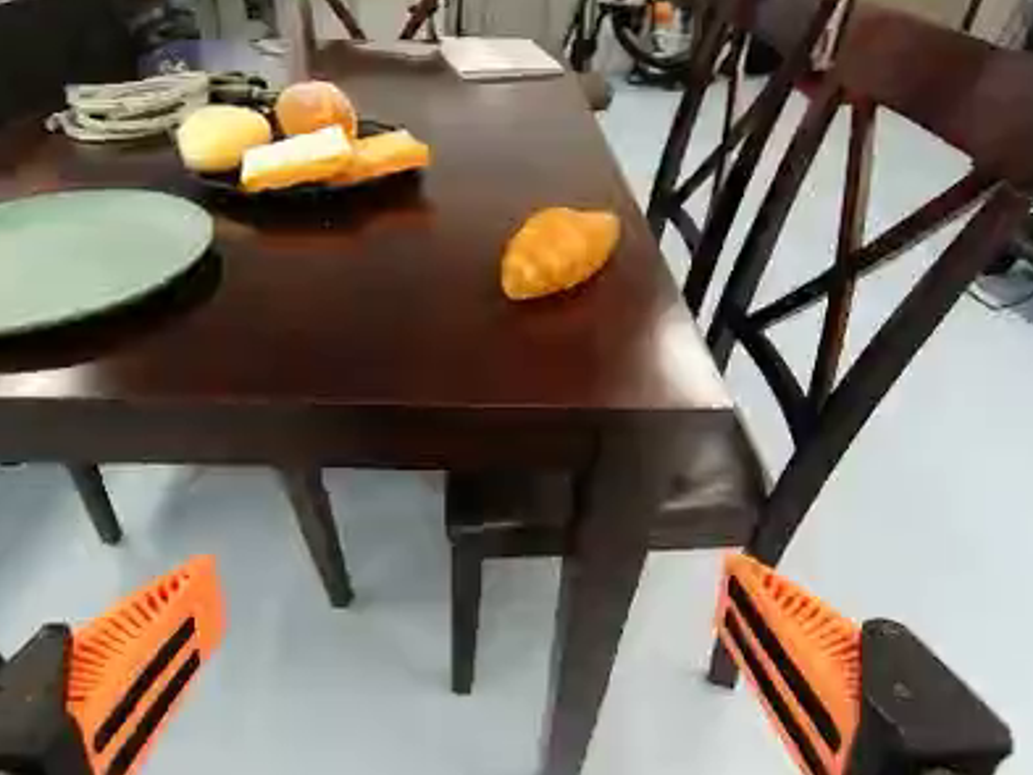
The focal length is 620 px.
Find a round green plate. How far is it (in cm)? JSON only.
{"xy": [35, 266], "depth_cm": 49.7}
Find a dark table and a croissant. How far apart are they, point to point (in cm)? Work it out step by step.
Dark table: at (392, 342), depth ≈ 42.9 cm
Croissant: at (561, 250), depth ≈ 46.8 cm
Difference across the image ≈ 14.4 cm
Depth difference = 46.8 - 42.9 = 3.9 cm
Total distance = √(difference across the image² + depth difference²) = √(14.4² + 3.9²) = 14.9 cm
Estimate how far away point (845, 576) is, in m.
1.17
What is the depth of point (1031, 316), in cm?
191.1
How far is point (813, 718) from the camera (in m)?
0.13
